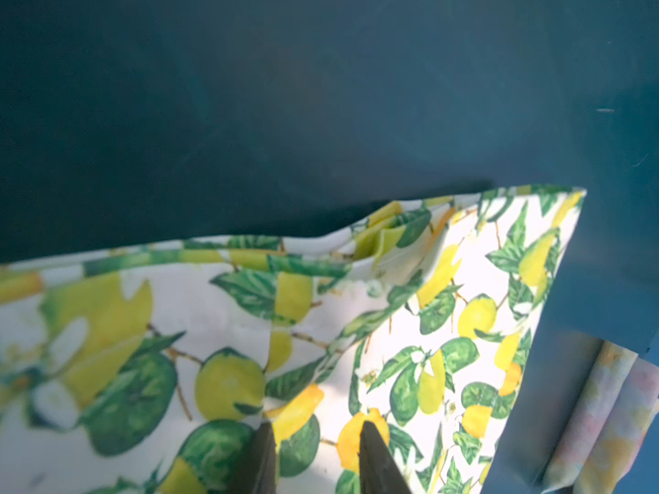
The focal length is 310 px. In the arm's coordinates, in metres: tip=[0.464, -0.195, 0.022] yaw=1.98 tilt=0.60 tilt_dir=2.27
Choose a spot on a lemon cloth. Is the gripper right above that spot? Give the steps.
Lemon cloth: at (131, 425)
Spot straight below the gripper: (318, 416)
Error right in the picture ≈ -0.047 m
Error up in the picture ≈ 0.023 m, after correcting for the viewing angle (in raw pixels, the point is below the landing spot)
Picture right, in the arm's axes = (cos(yaw), sin(yaw)) = (cos(1.98), sin(1.98)) = (-0.398, 0.917)
Picture up, in the arm's axes = (-sin(yaw), cos(yaw)) = (-0.917, -0.398)
Move = error right × picture right + error up × picture up = -0.047 × (-0.398, 0.917) + 0.023 × (-0.917, -0.398) = (-0.002, -0.052) m
Goal = tip + move = (0.464, -0.195) + (-0.002, -0.052) = (0.462, -0.247) m
Length of the move = √((-0.002)² + (-0.052)²) = 0.052 m
Lined up (within 0.02 m)? 0.052 ≥ 0.02, so no
